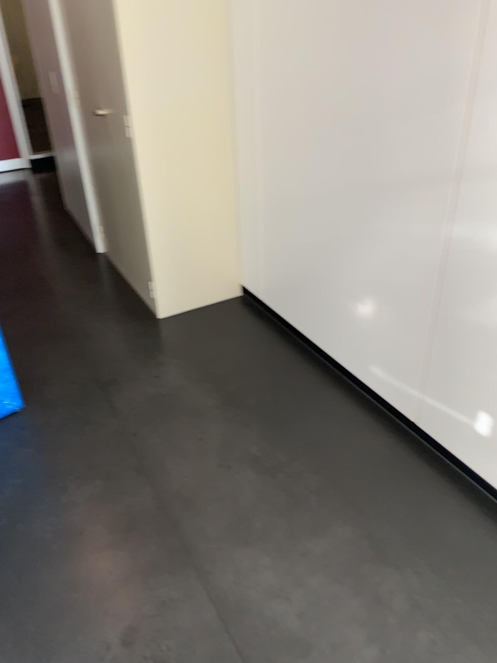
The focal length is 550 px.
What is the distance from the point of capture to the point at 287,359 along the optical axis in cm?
253

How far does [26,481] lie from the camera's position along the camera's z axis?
1938 millimetres

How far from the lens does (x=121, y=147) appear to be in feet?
8.45

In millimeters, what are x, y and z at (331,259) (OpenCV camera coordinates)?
(331, -285, 2221)

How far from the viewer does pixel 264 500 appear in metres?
1.84

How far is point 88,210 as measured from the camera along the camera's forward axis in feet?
11.8

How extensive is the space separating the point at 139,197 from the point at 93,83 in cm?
72

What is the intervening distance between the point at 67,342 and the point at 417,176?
1.82m

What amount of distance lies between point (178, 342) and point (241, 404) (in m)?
0.57

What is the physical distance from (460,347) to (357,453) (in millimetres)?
560

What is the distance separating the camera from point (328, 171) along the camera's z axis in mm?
2074

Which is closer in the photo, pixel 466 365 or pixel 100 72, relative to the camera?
pixel 466 365

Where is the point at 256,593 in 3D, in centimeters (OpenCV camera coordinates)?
(2, 74, 155)

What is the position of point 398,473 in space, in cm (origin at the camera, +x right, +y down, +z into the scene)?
(52, 50, 192)

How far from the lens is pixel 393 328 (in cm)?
199

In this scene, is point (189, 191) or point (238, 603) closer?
point (238, 603)

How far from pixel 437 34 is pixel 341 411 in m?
1.35

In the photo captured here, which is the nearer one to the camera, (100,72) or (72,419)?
(72,419)

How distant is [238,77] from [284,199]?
59 centimetres

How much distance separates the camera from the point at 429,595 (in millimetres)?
1529

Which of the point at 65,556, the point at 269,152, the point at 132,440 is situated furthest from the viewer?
the point at 269,152

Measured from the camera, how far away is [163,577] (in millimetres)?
1604

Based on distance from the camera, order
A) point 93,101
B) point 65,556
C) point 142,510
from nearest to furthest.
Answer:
point 65,556 < point 142,510 < point 93,101
